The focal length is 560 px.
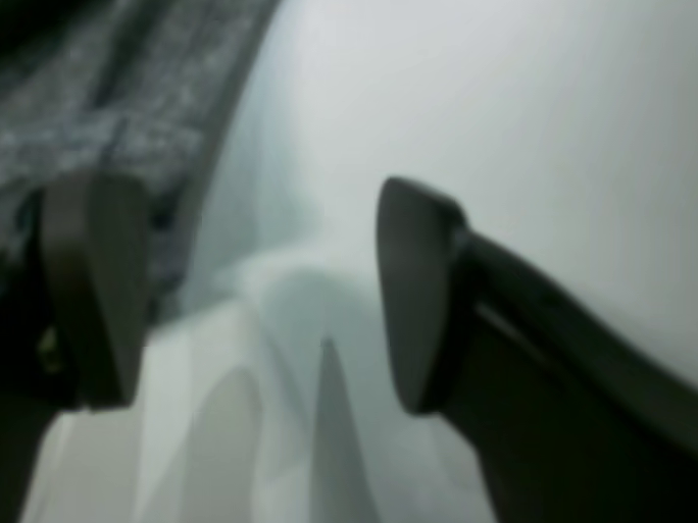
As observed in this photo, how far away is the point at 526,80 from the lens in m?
0.183

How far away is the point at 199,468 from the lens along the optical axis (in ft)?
0.510

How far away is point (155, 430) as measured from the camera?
0.155 meters

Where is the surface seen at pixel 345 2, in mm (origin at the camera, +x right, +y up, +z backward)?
(-2, 82, -179)

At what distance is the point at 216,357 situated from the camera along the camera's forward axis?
0.160m

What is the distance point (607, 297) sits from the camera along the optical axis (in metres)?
0.178

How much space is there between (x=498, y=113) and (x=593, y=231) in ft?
0.149

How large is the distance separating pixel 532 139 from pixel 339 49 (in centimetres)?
6.5

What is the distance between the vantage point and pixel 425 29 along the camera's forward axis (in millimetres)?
181

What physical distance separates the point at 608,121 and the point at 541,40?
0.033m

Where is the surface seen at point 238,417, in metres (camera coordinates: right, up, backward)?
(-0.032, -0.045, -0.159)

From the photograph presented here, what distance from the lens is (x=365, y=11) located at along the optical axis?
0.179 m

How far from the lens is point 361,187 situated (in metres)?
0.172

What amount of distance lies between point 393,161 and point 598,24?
0.262ft

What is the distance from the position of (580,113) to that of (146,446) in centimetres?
16.4

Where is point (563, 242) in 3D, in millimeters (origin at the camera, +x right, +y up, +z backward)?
(62, 6, -178)

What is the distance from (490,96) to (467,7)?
0.030 meters

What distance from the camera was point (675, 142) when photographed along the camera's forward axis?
0.190m
